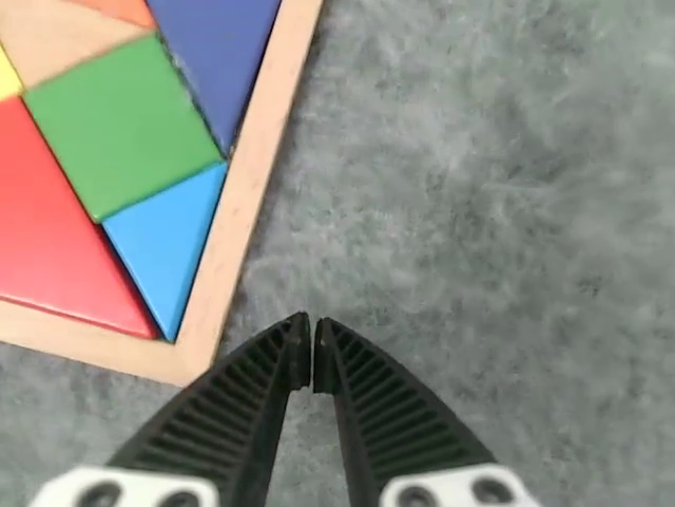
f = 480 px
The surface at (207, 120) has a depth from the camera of 13 cm.
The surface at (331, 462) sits 14 cm from the camera.
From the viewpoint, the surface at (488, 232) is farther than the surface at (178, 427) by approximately 6 cm.
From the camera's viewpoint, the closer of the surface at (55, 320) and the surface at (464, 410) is the surface at (55, 320).
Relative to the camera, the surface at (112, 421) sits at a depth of 13 cm.
